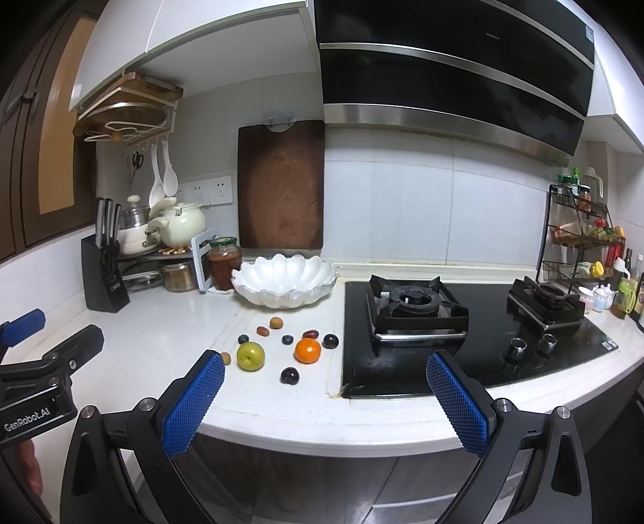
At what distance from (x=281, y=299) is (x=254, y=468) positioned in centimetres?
35.1

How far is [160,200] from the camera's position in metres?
0.592

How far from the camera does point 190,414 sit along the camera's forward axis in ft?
0.232

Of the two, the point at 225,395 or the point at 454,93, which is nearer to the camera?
the point at 225,395

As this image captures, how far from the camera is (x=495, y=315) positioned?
52.0 cm

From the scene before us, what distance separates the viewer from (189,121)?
2.109ft

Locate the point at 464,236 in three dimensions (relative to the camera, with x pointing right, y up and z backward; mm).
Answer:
(458, 135, -717)

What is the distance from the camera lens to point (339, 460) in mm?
273

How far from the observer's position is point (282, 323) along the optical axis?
1.673ft

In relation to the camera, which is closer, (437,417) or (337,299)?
(437,417)

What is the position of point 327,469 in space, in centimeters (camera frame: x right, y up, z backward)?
(0.3, -28.5, -28.8)

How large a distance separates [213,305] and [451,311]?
57.6cm

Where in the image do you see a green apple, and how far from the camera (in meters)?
(249, 355), 0.372 meters

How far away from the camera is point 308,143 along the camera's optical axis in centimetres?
63.6

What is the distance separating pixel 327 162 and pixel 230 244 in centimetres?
36.6

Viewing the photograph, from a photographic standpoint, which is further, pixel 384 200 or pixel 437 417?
pixel 384 200

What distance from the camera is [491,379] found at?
32.6 cm

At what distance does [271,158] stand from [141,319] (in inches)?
22.96

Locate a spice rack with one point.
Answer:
[583, 233]

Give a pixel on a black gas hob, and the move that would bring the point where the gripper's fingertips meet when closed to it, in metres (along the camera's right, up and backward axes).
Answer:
(463, 323), offset (0.279, -0.056, -0.312)

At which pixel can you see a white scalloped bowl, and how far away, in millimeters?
(285, 279), 741 millimeters
